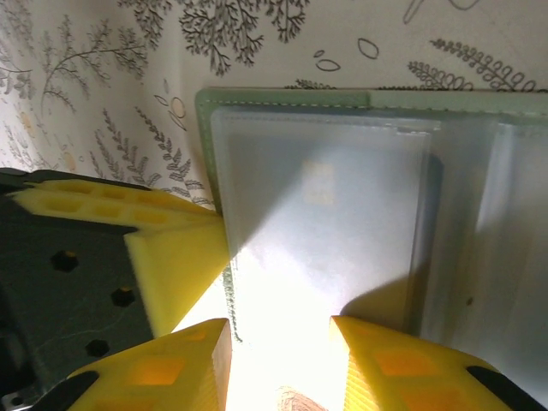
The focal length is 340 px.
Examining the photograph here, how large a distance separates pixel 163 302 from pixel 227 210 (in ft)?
0.115

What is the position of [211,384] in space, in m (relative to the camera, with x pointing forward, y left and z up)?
(0.068, 0.013, -0.037)

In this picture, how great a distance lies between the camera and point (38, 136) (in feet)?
0.729

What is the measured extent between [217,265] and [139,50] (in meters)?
0.082

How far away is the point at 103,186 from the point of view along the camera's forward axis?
0.118 metres

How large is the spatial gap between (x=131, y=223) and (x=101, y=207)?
13 mm

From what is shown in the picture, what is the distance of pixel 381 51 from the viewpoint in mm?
69

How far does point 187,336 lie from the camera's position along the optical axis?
78 millimetres

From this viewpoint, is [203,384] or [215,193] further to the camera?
[215,193]

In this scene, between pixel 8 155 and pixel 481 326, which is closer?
pixel 481 326

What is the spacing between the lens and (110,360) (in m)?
0.068

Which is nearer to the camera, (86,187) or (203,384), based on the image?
(203,384)

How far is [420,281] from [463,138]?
0.113ft

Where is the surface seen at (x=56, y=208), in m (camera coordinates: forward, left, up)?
(0.092, 0.061, -0.001)

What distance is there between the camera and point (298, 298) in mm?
105

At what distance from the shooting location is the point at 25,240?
79 millimetres

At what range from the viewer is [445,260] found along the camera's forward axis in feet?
0.248

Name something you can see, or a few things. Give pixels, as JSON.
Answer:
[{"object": "clear sleeves", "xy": [325, 214]}]
